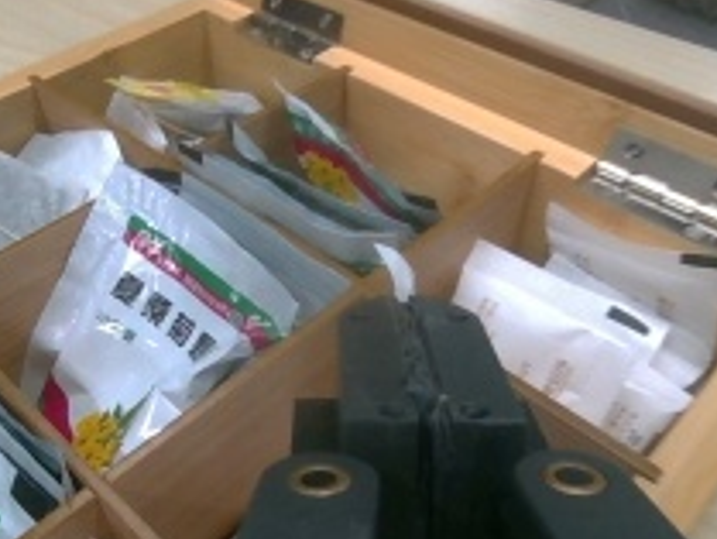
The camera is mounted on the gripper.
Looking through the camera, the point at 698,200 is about 7 inches away.
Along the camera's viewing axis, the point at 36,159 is 9 inches out.
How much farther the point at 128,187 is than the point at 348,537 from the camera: 5 inches.
